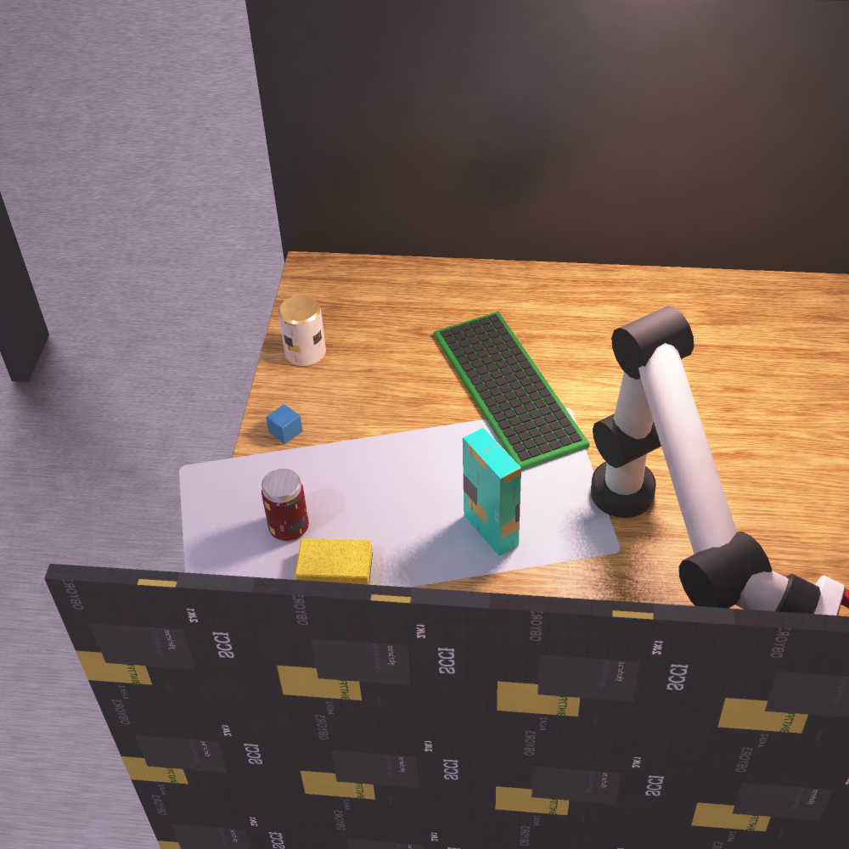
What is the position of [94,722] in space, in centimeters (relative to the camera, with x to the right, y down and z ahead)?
(-64.5, 58.4, 249.7)

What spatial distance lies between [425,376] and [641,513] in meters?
0.47

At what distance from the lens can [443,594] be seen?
4.438 ft

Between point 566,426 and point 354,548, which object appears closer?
point 354,548

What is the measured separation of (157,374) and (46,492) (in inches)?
16.63

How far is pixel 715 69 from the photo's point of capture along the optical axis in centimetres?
211.5

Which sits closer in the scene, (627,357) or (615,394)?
(627,357)

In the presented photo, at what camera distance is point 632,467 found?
6.443 feet

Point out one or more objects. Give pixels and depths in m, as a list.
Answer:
- sponge [334, 560]: 1.947 m
- can [302, 330]: 2.216 m

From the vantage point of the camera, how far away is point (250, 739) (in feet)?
5.27

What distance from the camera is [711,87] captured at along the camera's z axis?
2142 mm

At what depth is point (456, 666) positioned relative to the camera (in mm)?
1430

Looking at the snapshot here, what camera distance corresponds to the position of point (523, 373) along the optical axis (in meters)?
2.23

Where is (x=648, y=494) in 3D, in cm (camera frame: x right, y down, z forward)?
(35.3, 11.0, 201.2)

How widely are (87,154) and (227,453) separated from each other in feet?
4.31

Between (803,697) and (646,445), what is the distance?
59.3 cm

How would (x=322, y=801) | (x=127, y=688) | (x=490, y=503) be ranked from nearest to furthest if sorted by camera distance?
(x=127, y=688) < (x=322, y=801) < (x=490, y=503)

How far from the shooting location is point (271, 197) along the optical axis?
11.864 ft
